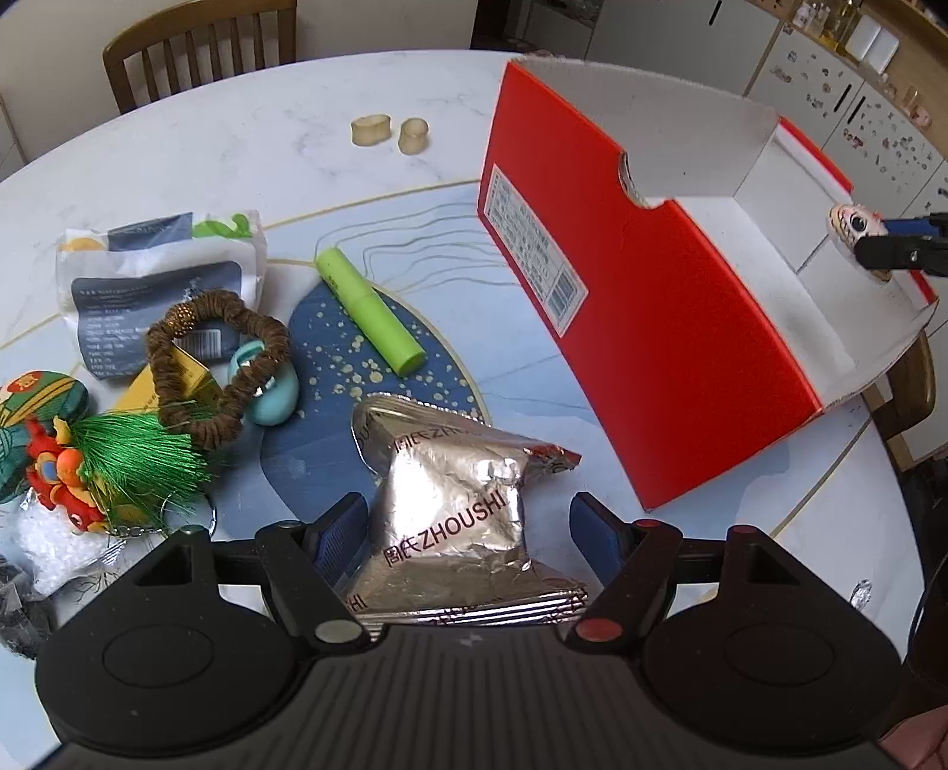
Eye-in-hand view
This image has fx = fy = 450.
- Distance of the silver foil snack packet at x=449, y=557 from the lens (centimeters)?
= 13.2
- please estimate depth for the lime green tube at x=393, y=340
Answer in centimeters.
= 20.0
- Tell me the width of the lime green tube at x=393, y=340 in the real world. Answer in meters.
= 0.017
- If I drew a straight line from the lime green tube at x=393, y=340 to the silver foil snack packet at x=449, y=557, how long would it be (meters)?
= 0.105
